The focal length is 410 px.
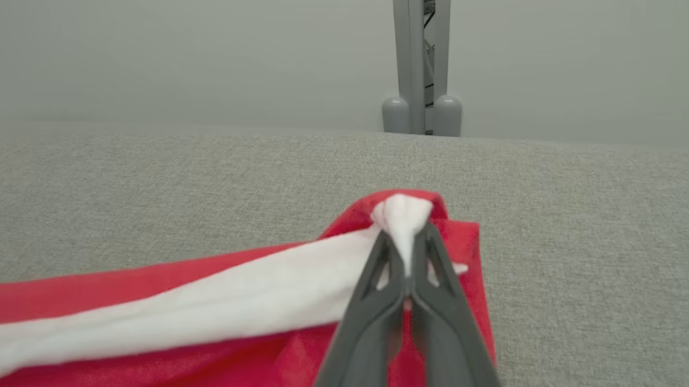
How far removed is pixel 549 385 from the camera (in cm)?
14.4

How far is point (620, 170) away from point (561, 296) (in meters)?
0.113

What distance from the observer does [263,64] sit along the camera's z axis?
0.490m

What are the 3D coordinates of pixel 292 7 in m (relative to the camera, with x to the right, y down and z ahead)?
(-0.055, -0.200, 0.450)

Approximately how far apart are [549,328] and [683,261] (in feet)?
0.272

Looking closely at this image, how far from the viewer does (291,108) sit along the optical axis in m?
0.516

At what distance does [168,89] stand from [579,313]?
521mm

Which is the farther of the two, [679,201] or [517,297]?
[679,201]

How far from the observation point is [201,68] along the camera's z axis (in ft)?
1.666

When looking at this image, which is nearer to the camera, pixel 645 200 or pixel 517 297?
pixel 517 297

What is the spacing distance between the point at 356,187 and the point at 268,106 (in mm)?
303

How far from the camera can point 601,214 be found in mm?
206

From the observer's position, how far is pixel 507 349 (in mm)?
157

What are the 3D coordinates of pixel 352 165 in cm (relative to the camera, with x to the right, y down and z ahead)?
(0.6, -1.9, 27.2)

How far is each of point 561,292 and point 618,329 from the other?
2.7 cm

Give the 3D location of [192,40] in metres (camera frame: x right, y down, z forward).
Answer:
(-0.171, -0.175, 0.493)

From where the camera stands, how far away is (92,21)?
0.514m

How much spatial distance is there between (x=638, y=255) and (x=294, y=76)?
40.6 centimetres

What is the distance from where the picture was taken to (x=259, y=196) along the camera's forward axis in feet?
0.843

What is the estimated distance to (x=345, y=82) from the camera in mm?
492
